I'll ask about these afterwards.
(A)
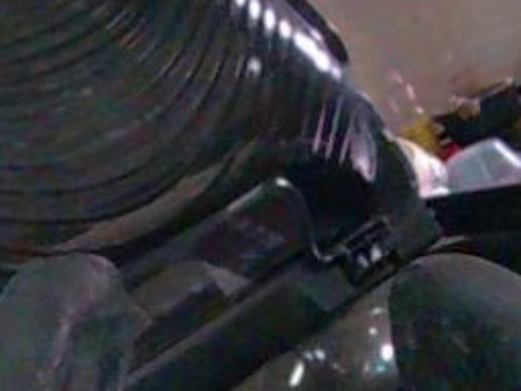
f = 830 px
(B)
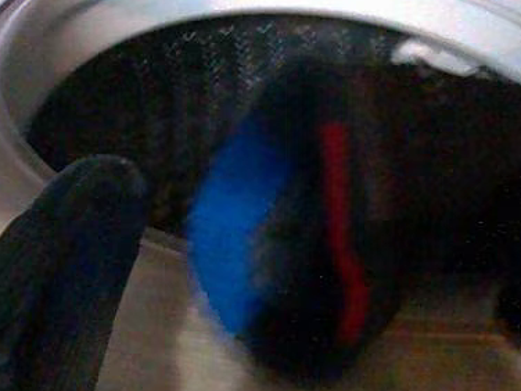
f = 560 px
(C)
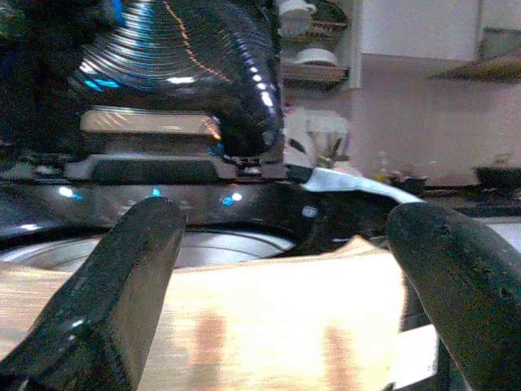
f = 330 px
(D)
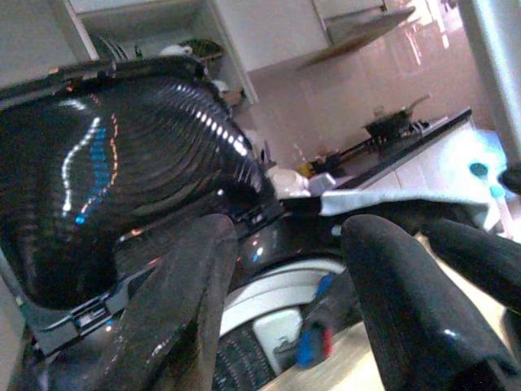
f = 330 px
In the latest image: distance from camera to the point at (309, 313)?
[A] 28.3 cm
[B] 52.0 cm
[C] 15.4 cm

[A]

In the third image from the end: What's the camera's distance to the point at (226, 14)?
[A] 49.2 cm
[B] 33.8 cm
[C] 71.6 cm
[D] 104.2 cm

[A]

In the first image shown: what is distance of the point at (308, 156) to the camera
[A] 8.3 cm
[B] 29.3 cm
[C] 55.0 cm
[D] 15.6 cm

[C]

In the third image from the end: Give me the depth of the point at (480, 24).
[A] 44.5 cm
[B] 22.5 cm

[A]

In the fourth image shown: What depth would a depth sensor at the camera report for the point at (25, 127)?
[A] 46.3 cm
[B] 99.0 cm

[A]

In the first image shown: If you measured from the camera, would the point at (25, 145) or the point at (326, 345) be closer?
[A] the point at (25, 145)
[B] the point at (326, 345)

[A]

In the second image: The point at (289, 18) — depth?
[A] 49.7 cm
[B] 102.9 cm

[A]

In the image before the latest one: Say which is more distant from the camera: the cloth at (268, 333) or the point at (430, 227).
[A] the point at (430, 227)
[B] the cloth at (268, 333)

[B]

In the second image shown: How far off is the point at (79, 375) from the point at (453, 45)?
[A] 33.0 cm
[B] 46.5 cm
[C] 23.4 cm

[B]

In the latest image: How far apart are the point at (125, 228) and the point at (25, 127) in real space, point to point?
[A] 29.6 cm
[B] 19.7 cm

[B]

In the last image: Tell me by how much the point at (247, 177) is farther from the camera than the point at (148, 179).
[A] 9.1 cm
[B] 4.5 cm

[A]

